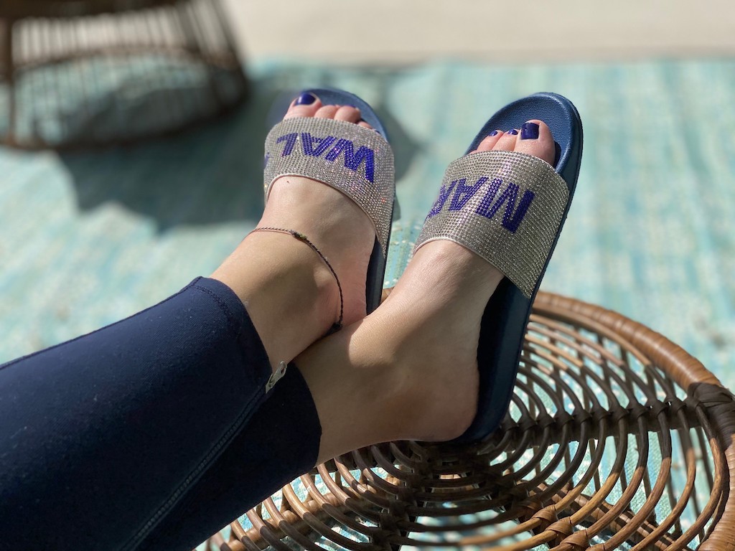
1. Hey, how wide's the embellished sandal strap at (500,212) in cm? Roughly is fine. Return JSON.
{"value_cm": 8}
2. How long is the slide sandal at (508,234), measured along its longest visible side in cm? Roughly is fine. Return JSON.
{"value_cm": 25}
3. Range to the embellished sandal strap at (500,212) in cm? Roughly is fine. Return JSON.
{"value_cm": 78}
4. Across, is the slide sandal at (508,234) bigger than 20 centimeters? Return JSON.
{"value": false}
5. Give me the range from the camera to the slide sandal at (508,234). I need it in cm. Roughly is fine. Return JSON.
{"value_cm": 78}
